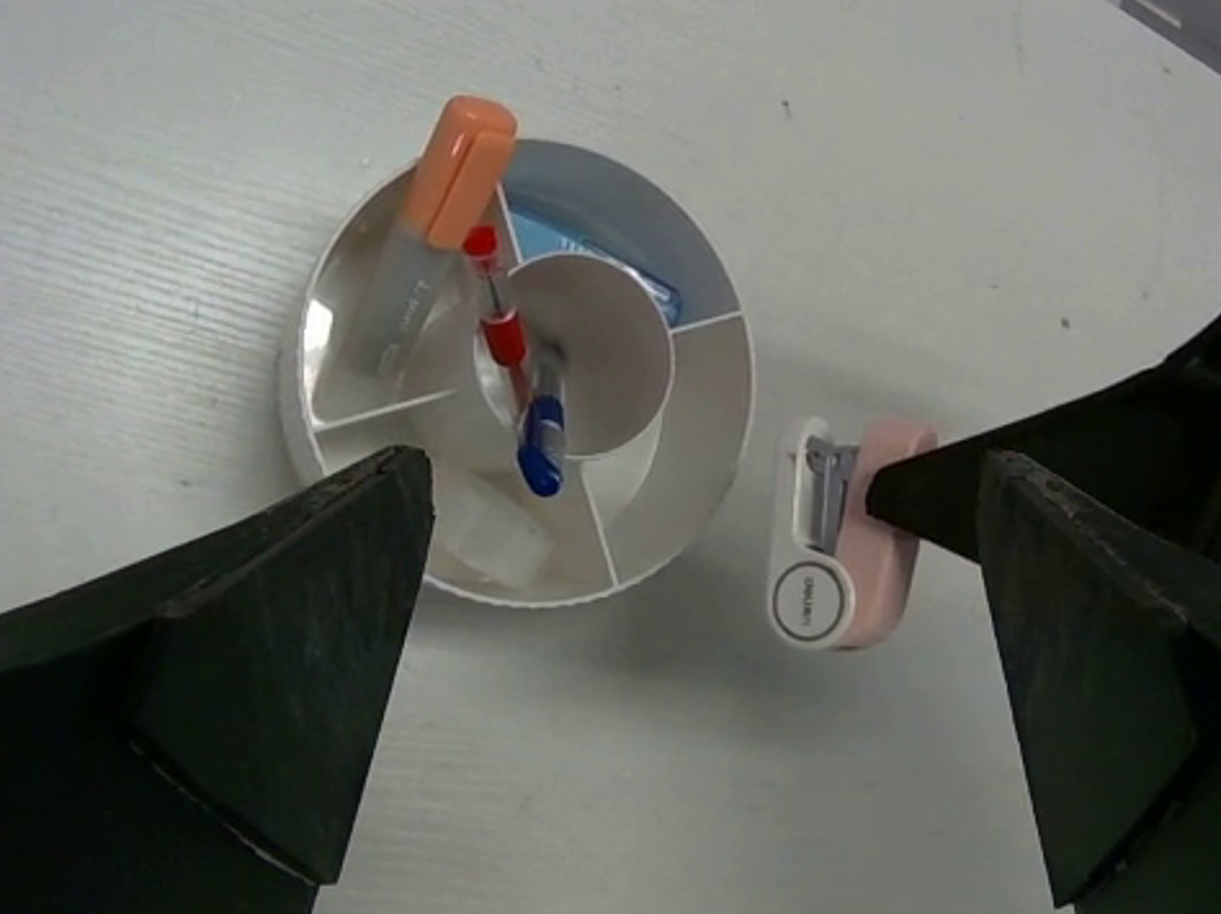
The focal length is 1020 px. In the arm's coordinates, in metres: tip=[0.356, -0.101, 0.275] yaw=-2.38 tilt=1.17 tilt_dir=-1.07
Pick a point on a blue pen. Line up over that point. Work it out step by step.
Blue pen: pixel (539, 454)
Where the gripper would land: (342, 531)
Gap right in the picture ≈ 0.012 m
Gap up in the picture ≈ 0.013 m
Picture right, in the arm's axes = (cos(yaw), sin(yaw)) = (cos(-2.38), sin(-2.38)) = (-0.724, -0.690)
Picture up, in the arm's axes = (-sin(yaw), cos(yaw)) = (0.690, -0.724)
Move = gap right × picture right + gap up × picture up = 0.012 × (-0.724, -0.690) + 0.013 × (0.690, -0.724) = (0.000, -0.018) m
Goal = tip + move = (0.356, -0.101) + (0.000, -0.018) = (0.356, -0.119) m
Length of the move = √(0.000² + (-0.018)²) = 0.018 m
Lined up before the move (within 0.02 m)? 0.018 < 0.02, so yes
